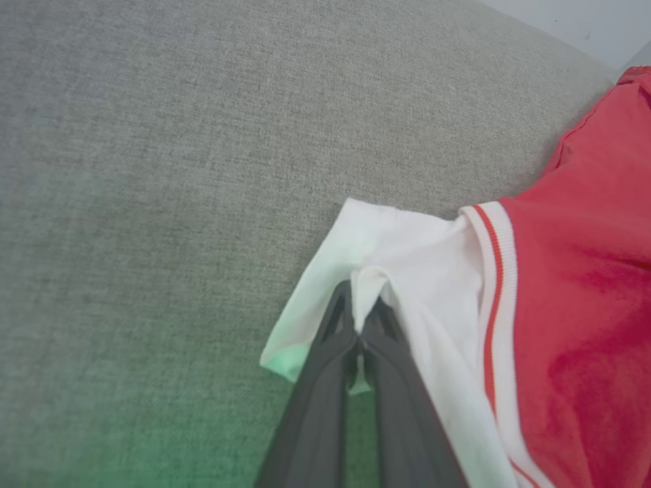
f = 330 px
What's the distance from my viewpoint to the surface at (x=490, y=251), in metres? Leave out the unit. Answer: 0.118
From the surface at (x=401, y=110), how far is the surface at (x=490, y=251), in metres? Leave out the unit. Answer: 0.078
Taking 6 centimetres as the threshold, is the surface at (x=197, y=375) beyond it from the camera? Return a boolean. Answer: true
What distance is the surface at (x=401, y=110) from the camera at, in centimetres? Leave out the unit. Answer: 15.3
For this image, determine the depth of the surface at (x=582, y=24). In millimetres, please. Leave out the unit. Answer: 454
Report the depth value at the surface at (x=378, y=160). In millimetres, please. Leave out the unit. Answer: 136
